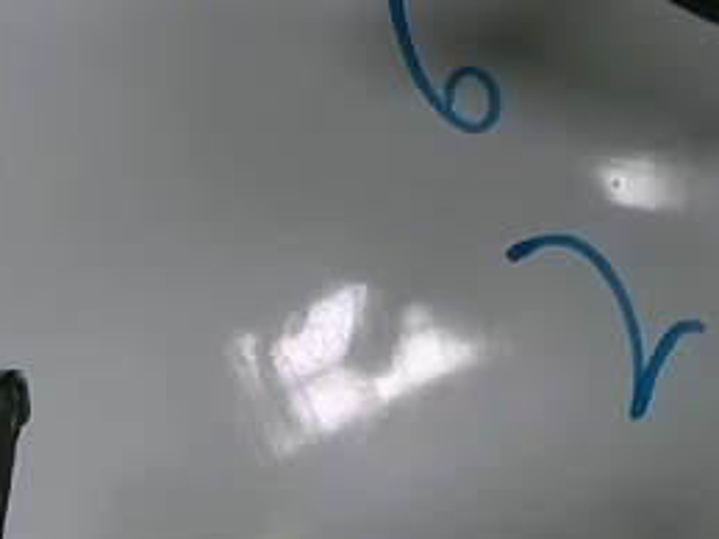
[request] How far off is point (653, 206) from whoever took this picture? I need it in inches. Round it.
[reply] It's roughly 7 inches from the lens.
[request] 4 inches — is point (620, 348) closer than that to the camera? (yes/no)
[reply] No
[request] At what distance from the camera does point (453, 195) appear? I need it in inches. Round it.
[reply] It's 7 inches away.
[request] dist point (120, 298) to point (698, 176)? I need it in inches. Round it.
[reply] Somewhere around 4 inches.
[request] Say the depth of point (120, 298). I need it in inches. Round it.
[reply] Roughly 6 inches.
[request] Estimate the camera's range to point (698, 176). I need it in inches. Round it.
[reply] The depth is 7 inches.
